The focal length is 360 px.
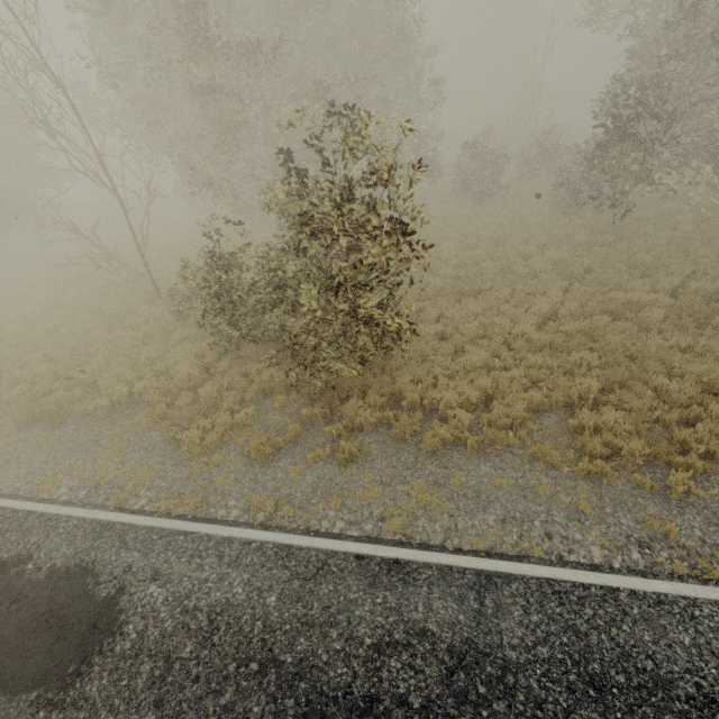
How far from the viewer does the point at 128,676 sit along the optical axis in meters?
4.59

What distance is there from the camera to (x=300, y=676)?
173 inches

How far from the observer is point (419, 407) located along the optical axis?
845 cm

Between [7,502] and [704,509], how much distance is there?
12718mm

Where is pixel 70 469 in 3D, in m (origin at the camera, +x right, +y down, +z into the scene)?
(-6.42, 2.43, 7.98)

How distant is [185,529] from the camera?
248 inches

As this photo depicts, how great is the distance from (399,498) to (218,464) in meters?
3.90

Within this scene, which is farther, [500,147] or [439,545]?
[500,147]

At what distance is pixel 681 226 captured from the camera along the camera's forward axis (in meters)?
15.1

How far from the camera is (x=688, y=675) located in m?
4.05

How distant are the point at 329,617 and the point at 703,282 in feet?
44.9

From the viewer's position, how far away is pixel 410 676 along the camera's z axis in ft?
14.1

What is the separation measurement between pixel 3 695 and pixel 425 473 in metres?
6.56

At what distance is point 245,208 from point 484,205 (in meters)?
14.5

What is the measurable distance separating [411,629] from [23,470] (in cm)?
906

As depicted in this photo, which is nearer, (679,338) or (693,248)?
(679,338)

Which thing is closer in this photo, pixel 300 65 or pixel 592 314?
pixel 592 314

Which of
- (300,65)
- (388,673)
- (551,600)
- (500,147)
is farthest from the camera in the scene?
(500,147)

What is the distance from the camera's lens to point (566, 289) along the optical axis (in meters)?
12.7

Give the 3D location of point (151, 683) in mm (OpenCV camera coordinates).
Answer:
(-2609, 4057, 4500)

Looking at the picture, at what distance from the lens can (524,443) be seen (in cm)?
722

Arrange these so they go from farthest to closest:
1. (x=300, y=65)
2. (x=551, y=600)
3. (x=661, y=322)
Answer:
(x=300, y=65) > (x=661, y=322) > (x=551, y=600)
